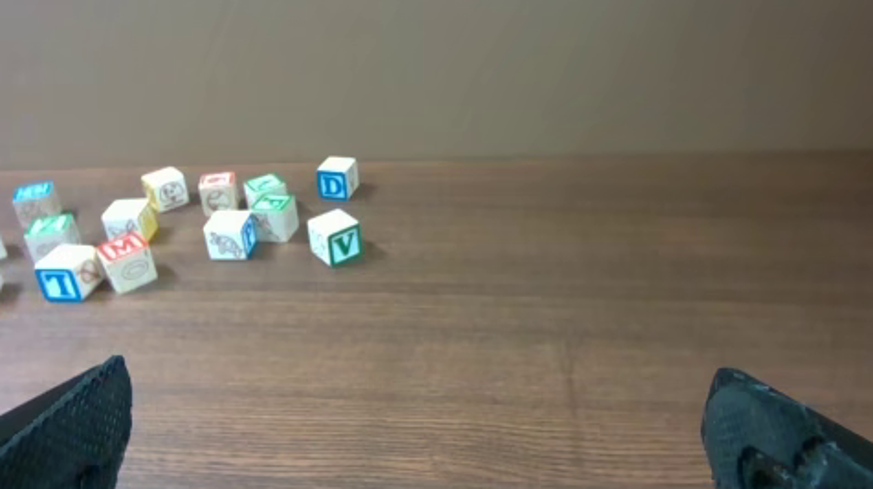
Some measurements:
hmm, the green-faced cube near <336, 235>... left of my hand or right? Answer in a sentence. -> The answer is left.
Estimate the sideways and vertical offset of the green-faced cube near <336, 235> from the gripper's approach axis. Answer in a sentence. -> The gripper should go 0.064 m left and 0.157 m down.
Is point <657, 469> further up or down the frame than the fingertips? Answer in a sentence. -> Point <657, 469> is further down in the frame.
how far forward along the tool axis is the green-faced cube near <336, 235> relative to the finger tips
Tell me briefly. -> 0.321 m forward.
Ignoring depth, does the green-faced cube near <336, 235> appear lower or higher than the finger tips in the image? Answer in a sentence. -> In the image, the green-faced cube near <336, 235> appears higher than the finger tips.
